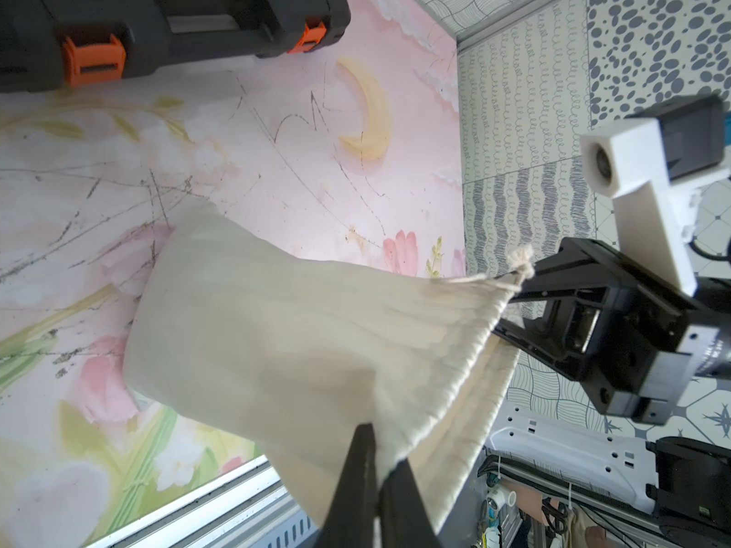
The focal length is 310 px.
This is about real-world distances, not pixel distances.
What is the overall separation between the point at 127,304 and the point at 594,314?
36.7 cm

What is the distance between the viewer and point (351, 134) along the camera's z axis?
0.490 metres

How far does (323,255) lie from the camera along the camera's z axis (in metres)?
0.448

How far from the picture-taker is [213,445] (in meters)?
0.342

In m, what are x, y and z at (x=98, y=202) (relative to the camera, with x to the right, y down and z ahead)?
(-0.233, -0.059, 0.275)

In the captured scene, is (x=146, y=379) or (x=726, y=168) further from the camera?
(x=146, y=379)

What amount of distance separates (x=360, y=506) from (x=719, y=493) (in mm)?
468

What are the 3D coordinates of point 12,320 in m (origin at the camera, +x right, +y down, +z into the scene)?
(-0.266, 0.033, 0.241)

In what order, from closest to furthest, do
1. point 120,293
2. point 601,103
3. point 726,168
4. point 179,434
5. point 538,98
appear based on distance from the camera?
1. point 726,168
2. point 120,293
3. point 179,434
4. point 601,103
5. point 538,98

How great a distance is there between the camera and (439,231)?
67.4 centimetres

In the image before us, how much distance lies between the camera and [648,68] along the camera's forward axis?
54.8 cm

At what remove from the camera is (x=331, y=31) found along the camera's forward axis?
37.8 centimetres

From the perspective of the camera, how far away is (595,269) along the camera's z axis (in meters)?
0.172

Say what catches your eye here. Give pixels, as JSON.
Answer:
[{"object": "bag", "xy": [275, 341]}]

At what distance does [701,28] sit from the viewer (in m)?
0.496

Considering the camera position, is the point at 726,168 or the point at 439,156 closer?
the point at 726,168

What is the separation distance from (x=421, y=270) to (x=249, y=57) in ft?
1.415

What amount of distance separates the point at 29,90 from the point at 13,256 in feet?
0.385
